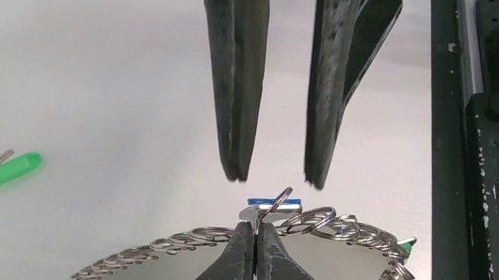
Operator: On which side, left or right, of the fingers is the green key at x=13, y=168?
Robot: left
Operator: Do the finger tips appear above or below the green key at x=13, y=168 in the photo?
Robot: below
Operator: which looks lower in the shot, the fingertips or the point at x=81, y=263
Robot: the point at x=81, y=263
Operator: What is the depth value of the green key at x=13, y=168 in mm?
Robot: 337
